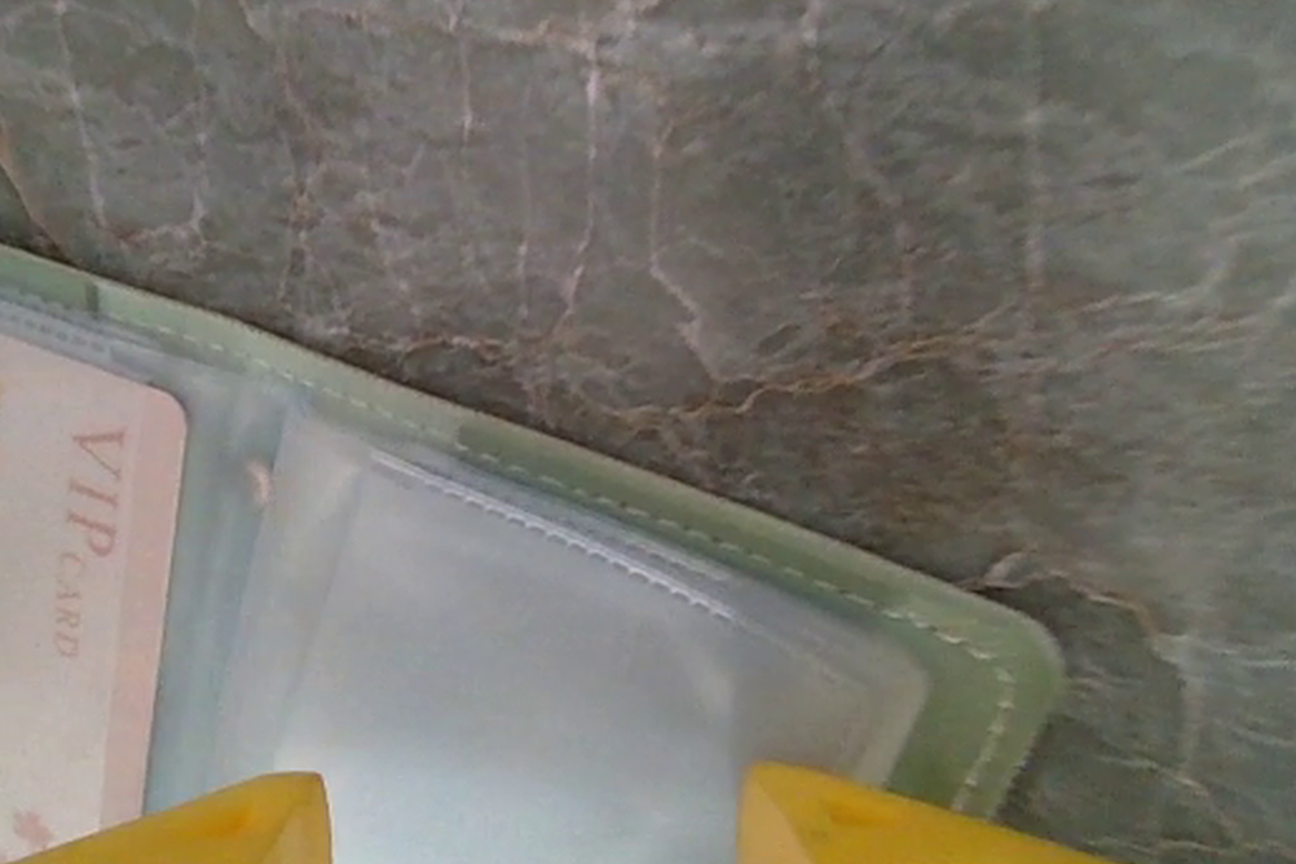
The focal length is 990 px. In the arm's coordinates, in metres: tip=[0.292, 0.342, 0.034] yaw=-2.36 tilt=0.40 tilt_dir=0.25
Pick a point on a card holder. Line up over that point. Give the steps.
Card holder: pixel (970, 656)
Going straight down, the gripper lands at: (566, 746)
Gap right in the image ≈ 0.038 m
Gap up in the image ≈ 0.016 m
Image right, in the arm's axes = (cos(yaw), sin(yaw)) = (cos(-2.36), sin(-2.36)) = (-0.710, -0.704)
Image up, in the arm's axes = (-sin(yaw), cos(yaw)) = (0.704, -0.710)
Move = gap right × image right + gap up × image up = 0.038 × (-0.710, -0.704) + 0.016 × (0.704, -0.710) = (-0.016, -0.038) m
Target = tip + move = (0.292, 0.342) + (-0.016, -0.038) = (0.276, 0.304) m
Distance to move = √((-0.016)² + (-0.038)²) = 0.041 m
Lined up to begin with (within 0.02 m)? 0.041 ≥ 0.02, so no
